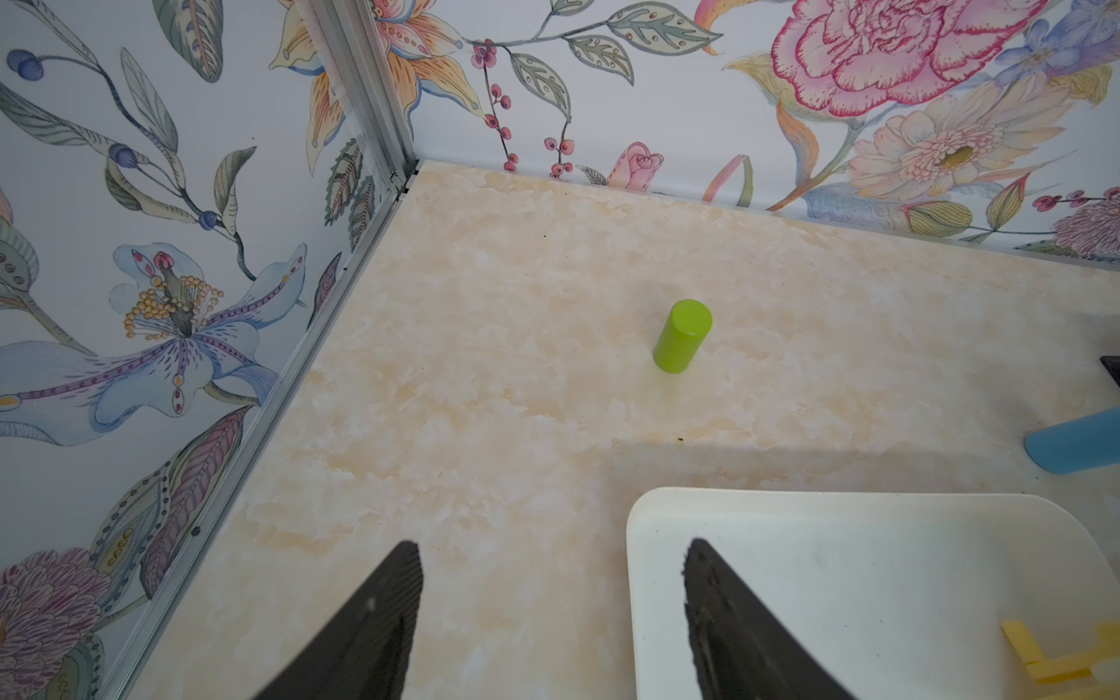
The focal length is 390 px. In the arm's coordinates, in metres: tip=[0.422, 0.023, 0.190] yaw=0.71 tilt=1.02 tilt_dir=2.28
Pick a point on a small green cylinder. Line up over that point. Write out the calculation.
Small green cylinder: pixel (686, 329)
Where the gripper would land: (552, 585)
Gap right in the image: about 0.091 m
Gap up in the image: about 0.143 m
Image right, in the arm's axes = (cos(yaw), sin(yaw)) = (cos(0.71), sin(0.71)) = (0.758, 0.652)
Image up, in the arm's axes = (-sin(yaw), cos(yaw)) = (-0.652, 0.758)
Move = gap right * image right + gap up * image up = 0.091 * (0.758, 0.652) + 0.143 * (-0.652, 0.758) = (-0.024, 0.168) m
Goal = tip + move = (0.422, 0.023) + (-0.024, 0.168) = (0.398, 0.191) m
Distance to move = sqrt((-0.024)^2 + 0.168^2) = 0.170 m
Lined up before the move (within 0.02 m)? 0.170 >= 0.02, so no
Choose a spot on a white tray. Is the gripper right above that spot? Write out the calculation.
White tray: pixel (892, 579)
Where the gripper would land: (552, 585)
Gap right in the image: about 0.215 m
Gap up in the image: about 0.004 m
Image right, in the arm's axes = (cos(yaw), sin(yaw)) = (cos(0.71), sin(0.71)) = (0.758, 0.652)
Image up, in the arm's axes = (-sin(yaw), cos(yaw)) = (-0.652, 0.758)
Move = gap right * image right + gap up * image up = 0.215 * (0.758, 0.652) + 0.004 * (-0.652, 0.758) = (0.160, 0.143) m
Goal = tip + move = (0.422, 0.023) + (0.160, 0.143) = (0.582, 0.166) m
Distance to move = sqrt(0.160^2 + 0.143^2) = 0.215 m
Lined up (within 0.02 m)? 0.215 >= 0.02, so no
